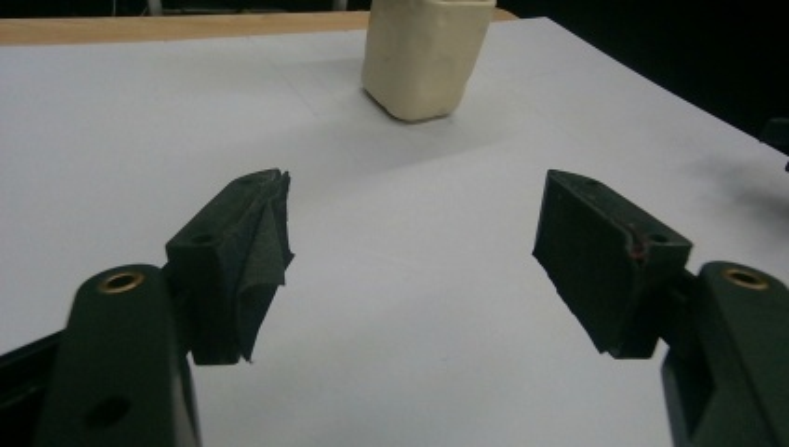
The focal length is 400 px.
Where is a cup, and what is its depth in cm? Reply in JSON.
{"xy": [427, 54], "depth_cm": 31.8}
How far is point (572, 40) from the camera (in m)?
0.65
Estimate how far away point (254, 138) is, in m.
0.31
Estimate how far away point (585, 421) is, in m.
0.21
